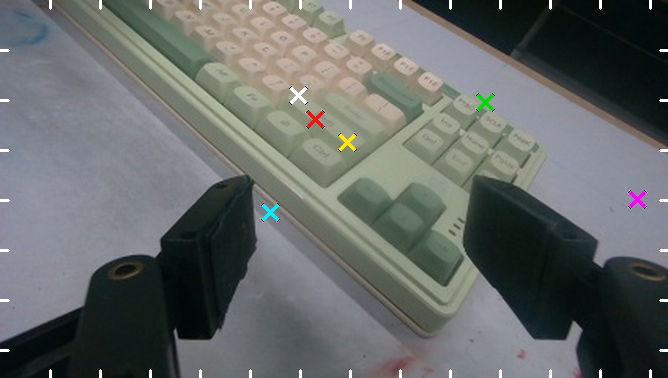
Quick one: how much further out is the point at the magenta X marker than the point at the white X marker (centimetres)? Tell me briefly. Close to 9.2 centimetres.
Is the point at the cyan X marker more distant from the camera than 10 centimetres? yes
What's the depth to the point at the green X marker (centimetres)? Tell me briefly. I'd say 30.7 centimetres.
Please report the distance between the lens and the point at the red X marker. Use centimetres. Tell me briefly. That's 17.0 centimetres.
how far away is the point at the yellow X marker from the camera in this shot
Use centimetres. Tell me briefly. Roughly 16.3 centimetres from the viewpoint.
